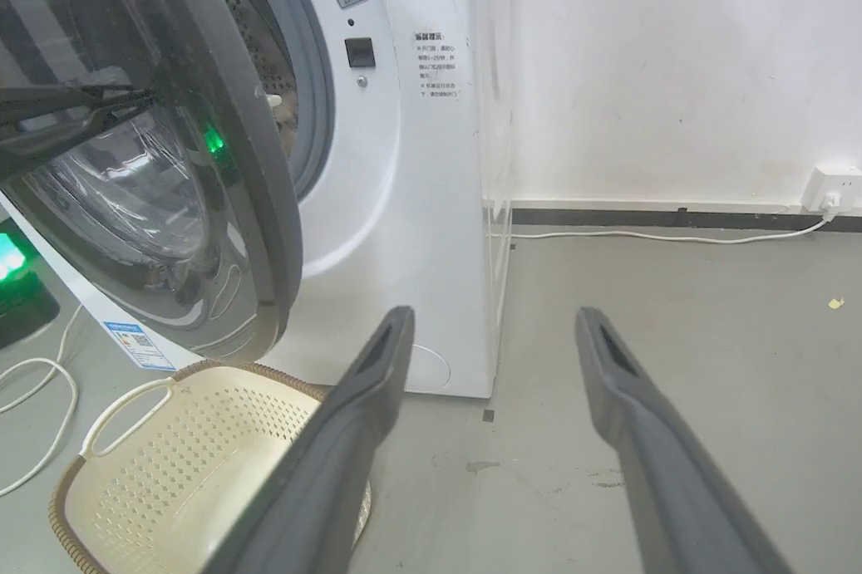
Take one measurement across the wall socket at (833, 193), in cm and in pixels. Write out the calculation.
Real size: about 9.8 cm
Edge pixels: (833, 212), (835, 165)
Size in the image = sqrt((835 - 833)^2 + (212 - 165)^2) = 47 px
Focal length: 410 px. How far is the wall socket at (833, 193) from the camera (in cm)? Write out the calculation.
Depth = focal length * real size / size in the image = 410 * 9.8 / 47 = 85.5 cm
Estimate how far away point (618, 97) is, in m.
0.80
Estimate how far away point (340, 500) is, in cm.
6.5
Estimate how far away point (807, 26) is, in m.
0.69
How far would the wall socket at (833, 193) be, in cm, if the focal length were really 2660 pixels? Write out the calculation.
Depth = focal length * real size / size in the image = 2660 * 9.8 / 47 = 554.6 cm
